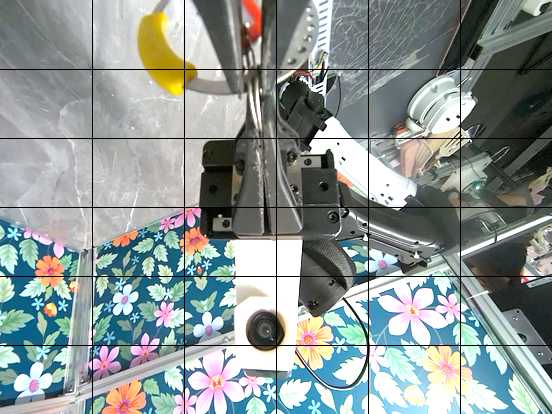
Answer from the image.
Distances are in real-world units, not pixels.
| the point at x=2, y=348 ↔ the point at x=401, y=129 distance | 1163 millimetres |
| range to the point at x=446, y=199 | 399 millimetres |
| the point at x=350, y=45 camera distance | 502 millimetres |
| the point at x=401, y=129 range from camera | 765 millimetres |
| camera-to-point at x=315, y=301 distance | 230 millimetres |
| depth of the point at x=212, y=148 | 173 millimetres |
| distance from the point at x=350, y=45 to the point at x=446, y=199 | 338 millimetres |
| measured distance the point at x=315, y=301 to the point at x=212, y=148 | 164 millimetres |
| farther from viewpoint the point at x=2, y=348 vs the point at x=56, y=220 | the point at x=56, y=220 |
